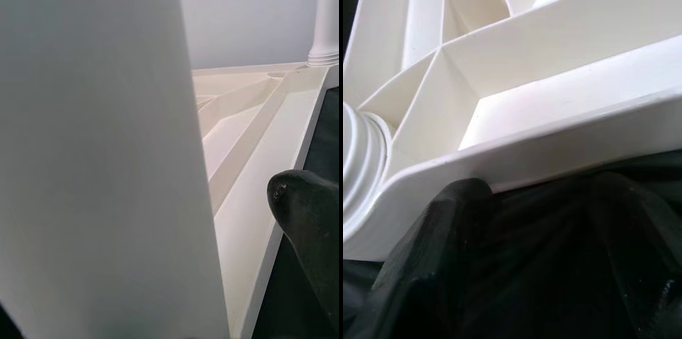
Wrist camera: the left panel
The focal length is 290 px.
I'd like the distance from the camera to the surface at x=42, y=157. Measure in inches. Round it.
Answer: 2 inches
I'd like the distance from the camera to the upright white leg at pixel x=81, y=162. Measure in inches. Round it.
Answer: 2 inches
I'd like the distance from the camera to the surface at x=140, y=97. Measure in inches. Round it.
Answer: 2 inches
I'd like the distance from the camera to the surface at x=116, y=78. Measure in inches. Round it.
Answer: 2 inches
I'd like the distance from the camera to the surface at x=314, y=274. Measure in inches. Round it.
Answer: 3 inches
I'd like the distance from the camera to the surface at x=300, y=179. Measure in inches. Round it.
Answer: 3 inches
